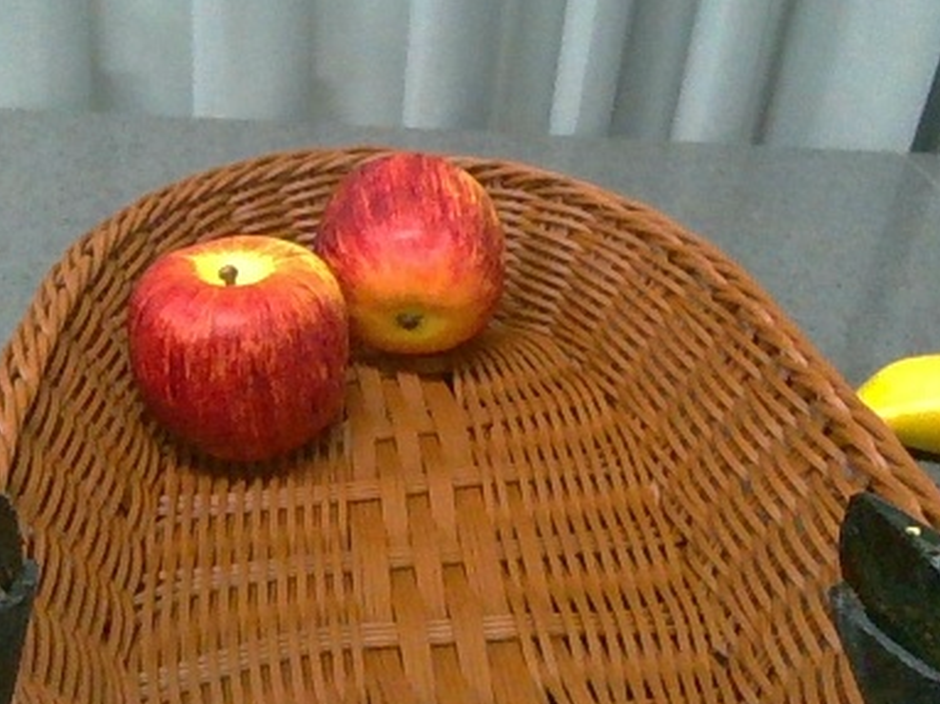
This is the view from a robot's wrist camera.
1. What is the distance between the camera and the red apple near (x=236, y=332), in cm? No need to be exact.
~29 cm
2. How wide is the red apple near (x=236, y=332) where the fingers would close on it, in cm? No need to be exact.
~7 cm
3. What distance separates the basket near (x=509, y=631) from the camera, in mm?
~269 mm
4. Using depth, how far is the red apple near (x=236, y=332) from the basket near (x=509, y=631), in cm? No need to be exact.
~11 cm
